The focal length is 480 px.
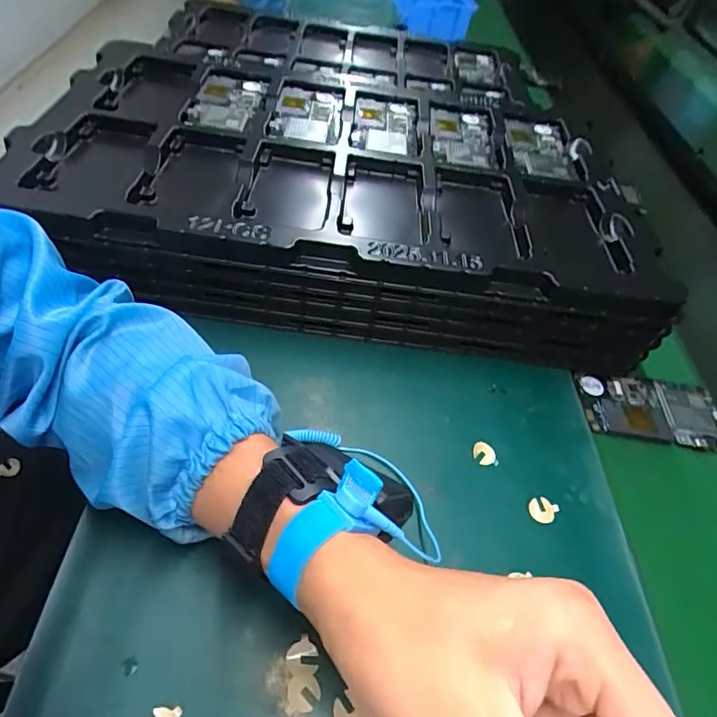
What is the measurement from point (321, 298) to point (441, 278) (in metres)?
0.097

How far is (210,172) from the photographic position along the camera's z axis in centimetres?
42.6

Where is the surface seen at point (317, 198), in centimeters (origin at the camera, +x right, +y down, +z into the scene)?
(-3.8, -14.6, 43.5)

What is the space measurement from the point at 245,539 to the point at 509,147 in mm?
485

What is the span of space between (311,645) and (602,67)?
5.054 feet

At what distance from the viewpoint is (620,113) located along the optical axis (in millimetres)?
1364

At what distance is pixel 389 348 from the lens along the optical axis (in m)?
0.422

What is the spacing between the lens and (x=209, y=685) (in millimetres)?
253

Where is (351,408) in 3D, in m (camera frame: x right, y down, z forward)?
(-0.006, 0.039, 0.375)

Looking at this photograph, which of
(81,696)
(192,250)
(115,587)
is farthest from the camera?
(192,250)

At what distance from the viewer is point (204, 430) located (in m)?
0.250

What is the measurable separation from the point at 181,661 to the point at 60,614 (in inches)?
2.82

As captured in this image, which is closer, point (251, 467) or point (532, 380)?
point (251, 467)

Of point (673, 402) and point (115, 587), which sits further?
point (673, 402)

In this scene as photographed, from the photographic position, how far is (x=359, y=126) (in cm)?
52.2

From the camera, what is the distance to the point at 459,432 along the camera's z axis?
1.236ft

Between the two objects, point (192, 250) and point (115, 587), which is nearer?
point (115, 587)

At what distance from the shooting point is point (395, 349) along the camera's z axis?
1.387ft

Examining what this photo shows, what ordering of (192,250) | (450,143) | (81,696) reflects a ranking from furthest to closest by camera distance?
(450,143) > (192,250) > (81,696)

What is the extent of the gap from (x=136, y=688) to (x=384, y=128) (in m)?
0.531

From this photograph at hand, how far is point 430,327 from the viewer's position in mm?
411

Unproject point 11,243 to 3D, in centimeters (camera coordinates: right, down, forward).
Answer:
(-20.1, -6.7, 27.0)

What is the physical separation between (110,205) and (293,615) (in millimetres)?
313
